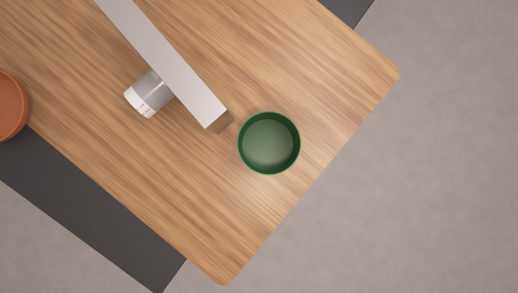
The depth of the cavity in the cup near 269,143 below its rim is 6.5 cm.
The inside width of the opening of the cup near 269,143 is 7.5 cm.
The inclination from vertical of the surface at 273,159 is 90 deg.
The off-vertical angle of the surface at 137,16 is 90 deg.
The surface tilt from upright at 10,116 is 90 deg.
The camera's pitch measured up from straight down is 1 deg.
